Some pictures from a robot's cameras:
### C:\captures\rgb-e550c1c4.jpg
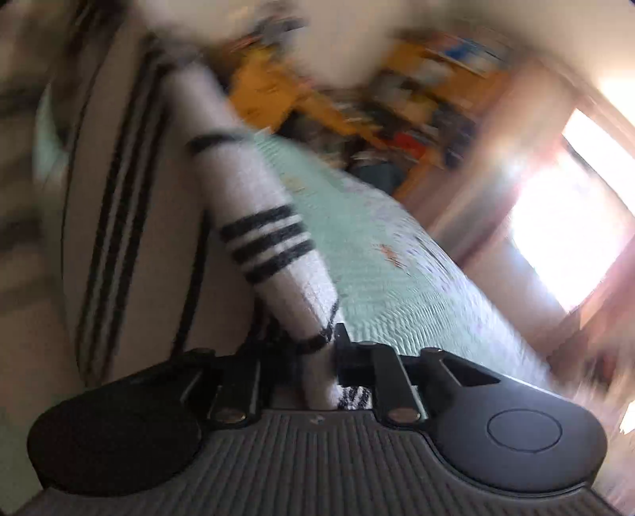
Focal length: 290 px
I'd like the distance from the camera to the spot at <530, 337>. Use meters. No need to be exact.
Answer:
About 1.9m
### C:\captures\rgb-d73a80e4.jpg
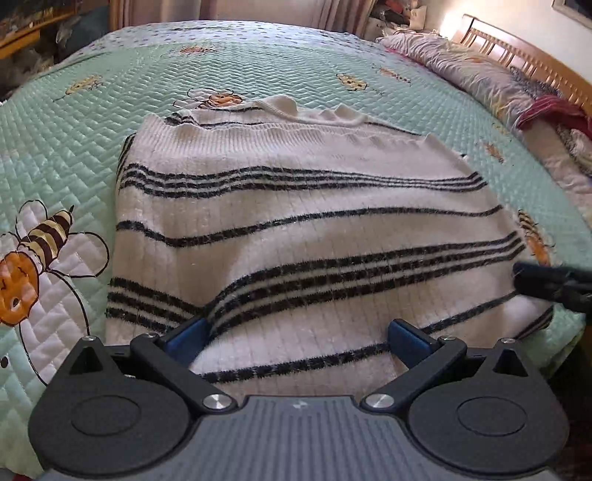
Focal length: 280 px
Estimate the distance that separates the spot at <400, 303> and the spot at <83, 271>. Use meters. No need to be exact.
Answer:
About 0.2m
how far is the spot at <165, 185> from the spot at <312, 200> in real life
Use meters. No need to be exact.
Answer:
About 0.1m
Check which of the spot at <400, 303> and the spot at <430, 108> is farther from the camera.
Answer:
The spot at <430, 108>
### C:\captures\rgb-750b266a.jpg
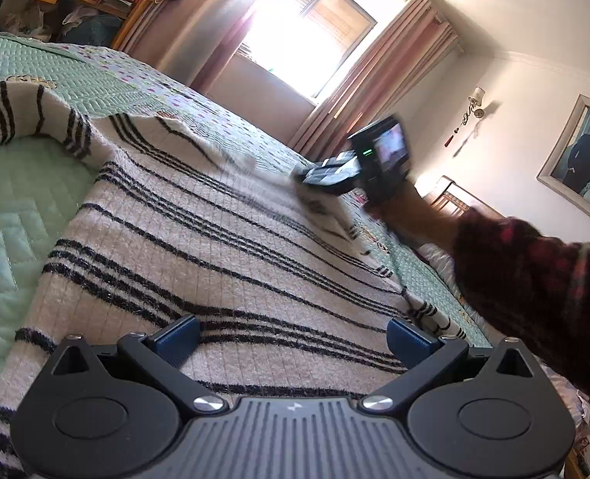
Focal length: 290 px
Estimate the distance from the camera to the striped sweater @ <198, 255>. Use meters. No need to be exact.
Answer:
About 0.2m
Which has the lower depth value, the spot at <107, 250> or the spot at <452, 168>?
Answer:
The spot at <107, 250>
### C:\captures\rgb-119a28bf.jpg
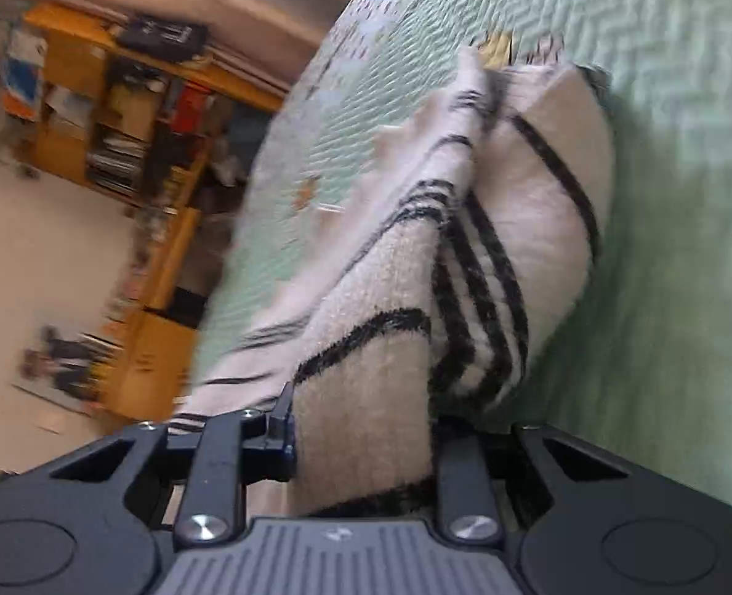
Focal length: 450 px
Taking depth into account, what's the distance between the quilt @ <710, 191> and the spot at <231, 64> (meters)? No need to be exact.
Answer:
About 2.3m
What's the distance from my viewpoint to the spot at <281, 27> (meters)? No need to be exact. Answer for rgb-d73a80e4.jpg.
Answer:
About 1.0m
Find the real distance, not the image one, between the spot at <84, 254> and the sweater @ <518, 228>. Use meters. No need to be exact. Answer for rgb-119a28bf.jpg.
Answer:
About 2.5m
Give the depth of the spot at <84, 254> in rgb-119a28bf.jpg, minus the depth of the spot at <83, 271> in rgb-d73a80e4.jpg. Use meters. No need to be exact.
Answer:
2.0m
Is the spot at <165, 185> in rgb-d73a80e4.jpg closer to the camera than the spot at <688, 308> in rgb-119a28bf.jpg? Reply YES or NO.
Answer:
NO
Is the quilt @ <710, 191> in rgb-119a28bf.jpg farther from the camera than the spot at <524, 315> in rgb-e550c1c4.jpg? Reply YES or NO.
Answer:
NO
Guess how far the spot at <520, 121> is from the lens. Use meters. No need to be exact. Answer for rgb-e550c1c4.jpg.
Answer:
About 1.9m
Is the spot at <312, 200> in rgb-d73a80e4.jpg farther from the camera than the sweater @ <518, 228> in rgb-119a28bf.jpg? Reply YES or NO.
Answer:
YES
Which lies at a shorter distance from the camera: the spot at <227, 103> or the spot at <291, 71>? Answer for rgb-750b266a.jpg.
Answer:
The spot at <227, 103>
